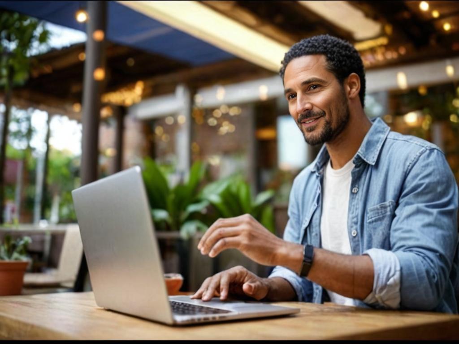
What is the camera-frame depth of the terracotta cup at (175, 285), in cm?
158.4
